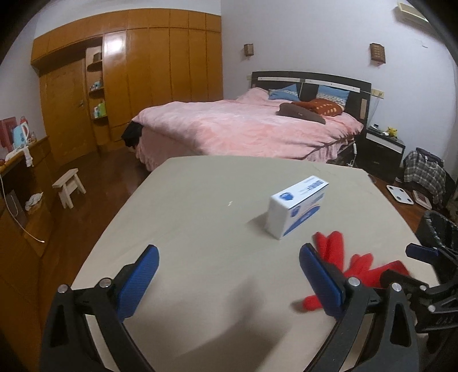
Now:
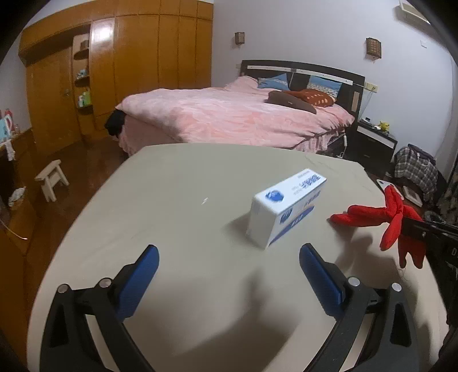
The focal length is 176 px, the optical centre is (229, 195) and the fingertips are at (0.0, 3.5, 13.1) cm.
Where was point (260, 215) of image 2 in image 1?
[275, 211]
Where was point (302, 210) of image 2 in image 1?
[309, 208]
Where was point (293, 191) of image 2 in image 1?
[300, 193]
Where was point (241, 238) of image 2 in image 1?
[260, 231]
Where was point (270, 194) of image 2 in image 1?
[283, 195]
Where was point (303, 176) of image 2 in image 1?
[309, 181]
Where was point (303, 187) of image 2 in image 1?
[309, 189]
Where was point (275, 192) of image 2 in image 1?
[287, 193]
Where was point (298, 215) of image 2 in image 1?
[306, 212]
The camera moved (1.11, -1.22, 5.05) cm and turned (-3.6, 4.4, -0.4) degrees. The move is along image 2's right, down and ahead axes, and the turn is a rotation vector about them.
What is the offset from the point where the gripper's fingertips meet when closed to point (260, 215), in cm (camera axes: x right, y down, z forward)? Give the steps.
Same point in image 1: (275, 211)
Lens distortion: small
Corrected for the turn = (275, 211) rotated by (3.6, -4.4, 0.4) degrees = (261, 200)
Shift in y = 200 - 215 = -15 px
Pixels from centre = 200 - 195 = 5 px
Depth = (focal length * move down - pixels from centre * move ahead) / shift = (176 * (-1.22) - 5 * 5.05) / (-15) = (-214.72 - 25.25) / (-15) = -239.97 / (-15) = 16.0 cm
Right of the camera = (x - centre x) * depth / focal length = (260 - 229) * 16.0 / 176 = 2.8 cm
Down from the camera = (y - centre y) * depth / focal length = (215 - 195) * 16.0 / 176 = 1.8 cm
From the fingertips = (right, down, depth) - fingertips = (2.8, 1.8, 16.0) - (0.0, 3.5, 13.1) = (2.8, -1.7, 2.9) cm
Would closing now pinch that exact spot? no
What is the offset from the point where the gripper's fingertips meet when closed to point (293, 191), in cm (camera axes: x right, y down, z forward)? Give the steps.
Same point in image 1: (300, 193)
Lens distortion: small
Corrected for the turn = (300, 193) rotated by (3.6, -4.4, 0.4) degrees = (285, 183)
Shift in x = 285 - 293 = -8 px, too small to triangulate
Estimated depth ~ 16.6 cm
Right of the camera ~ 6.3 cm
Down from the camera ~ -0.3 cm
From the fingertips = (right, down, depth) - fingertips = (6.3, -0.3, 16.6) - (0.0, 3.5, 13.1) = (6.3, -3.8, 3.5) cm
Would closing now pinch that exact spot? no
